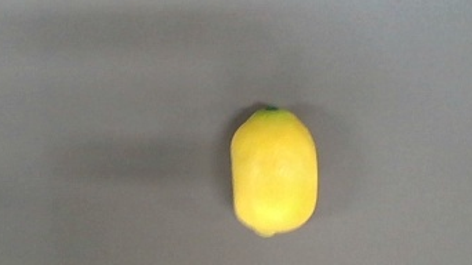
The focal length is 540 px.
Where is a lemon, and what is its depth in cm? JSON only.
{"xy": [273, 146], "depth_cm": 35.2}
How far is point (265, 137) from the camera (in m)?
0.355
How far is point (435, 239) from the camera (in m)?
0.405
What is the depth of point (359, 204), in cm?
40.4
